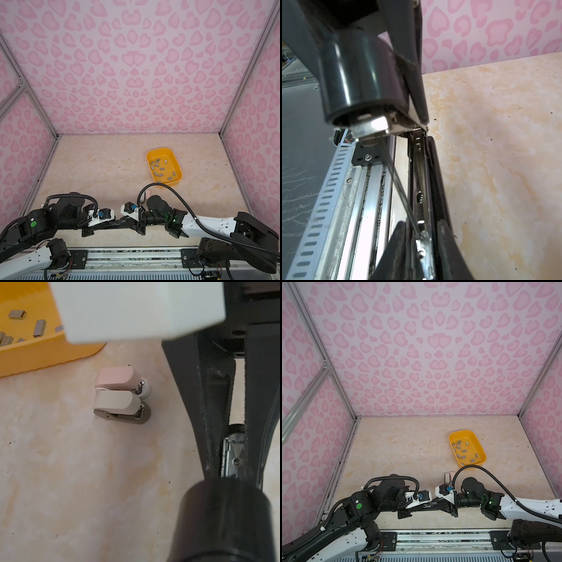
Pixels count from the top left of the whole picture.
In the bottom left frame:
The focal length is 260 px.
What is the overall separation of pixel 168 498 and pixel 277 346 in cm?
22.7

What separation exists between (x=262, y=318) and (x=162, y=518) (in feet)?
0.78

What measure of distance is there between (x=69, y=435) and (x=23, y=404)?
9.6 cm

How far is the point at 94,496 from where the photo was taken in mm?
339

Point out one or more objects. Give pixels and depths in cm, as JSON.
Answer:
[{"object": "staples", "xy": [17, 314], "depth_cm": 50.1}]

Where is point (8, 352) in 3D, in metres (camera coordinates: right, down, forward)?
(-0.154, -0.082, 0.392)

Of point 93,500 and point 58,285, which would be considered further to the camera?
point 93,500

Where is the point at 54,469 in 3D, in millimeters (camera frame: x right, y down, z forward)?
(-98, 54, 377)

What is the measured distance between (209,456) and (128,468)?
0.671 ft

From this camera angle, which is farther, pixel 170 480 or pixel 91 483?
pixel 91 483

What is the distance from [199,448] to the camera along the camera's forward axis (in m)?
0.14

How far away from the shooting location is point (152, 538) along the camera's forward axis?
0.29m

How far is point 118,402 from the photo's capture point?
31.8cm

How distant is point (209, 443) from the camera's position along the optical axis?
13.1cm

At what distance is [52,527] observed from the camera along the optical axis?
0.35 metres

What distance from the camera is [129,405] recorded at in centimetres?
31.0

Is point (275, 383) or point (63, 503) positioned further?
point (63, 503)

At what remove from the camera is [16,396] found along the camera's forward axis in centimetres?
44.9
